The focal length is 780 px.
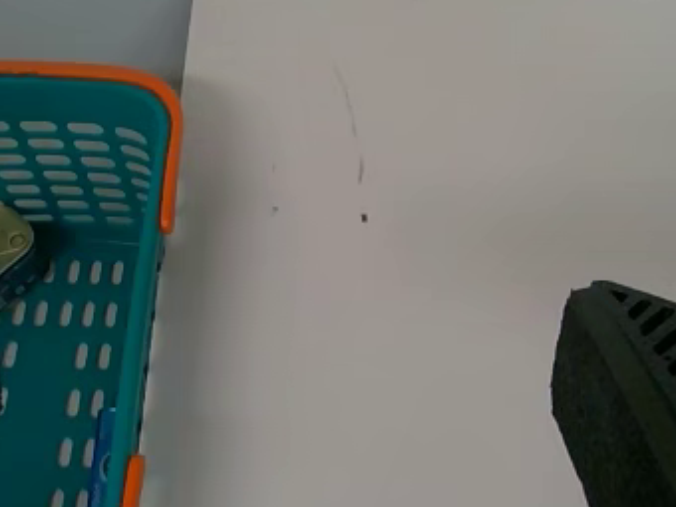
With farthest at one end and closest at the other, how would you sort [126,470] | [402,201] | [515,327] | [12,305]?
[12,305] → [402,201] → [515,327] → [126,470]

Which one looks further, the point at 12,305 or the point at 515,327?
the point at 12,305

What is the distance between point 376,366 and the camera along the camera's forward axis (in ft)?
1.523

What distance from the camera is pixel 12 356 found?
0.607 meters

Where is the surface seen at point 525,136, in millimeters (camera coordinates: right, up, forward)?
(131, 82, 541)

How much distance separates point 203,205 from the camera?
51.2 cm

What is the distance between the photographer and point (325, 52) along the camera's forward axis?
22.47 inches

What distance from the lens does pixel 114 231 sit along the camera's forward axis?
2.096ft

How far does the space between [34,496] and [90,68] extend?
0.307 m

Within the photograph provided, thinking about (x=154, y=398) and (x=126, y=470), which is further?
(x=154, y=398)

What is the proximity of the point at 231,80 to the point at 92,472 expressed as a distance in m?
0.298

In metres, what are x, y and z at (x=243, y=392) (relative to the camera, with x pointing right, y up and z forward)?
(-0.055, -0.081, 0.455)

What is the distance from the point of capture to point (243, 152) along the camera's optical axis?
53.1cm

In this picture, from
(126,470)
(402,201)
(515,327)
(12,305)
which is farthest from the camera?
(12,305)

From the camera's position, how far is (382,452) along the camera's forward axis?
44.1 cm

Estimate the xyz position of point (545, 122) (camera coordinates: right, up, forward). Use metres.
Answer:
(0.147, 0.093, 0.547)

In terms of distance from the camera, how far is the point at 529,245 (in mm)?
502

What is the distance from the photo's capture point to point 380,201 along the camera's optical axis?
51.5cm

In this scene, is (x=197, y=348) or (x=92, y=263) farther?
(x=92, y=263)

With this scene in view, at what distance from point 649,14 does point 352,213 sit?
29.1 centimetres

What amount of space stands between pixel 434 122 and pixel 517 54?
9.1 cm

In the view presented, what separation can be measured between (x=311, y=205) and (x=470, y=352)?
0.460 feet

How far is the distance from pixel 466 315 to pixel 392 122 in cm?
15.0
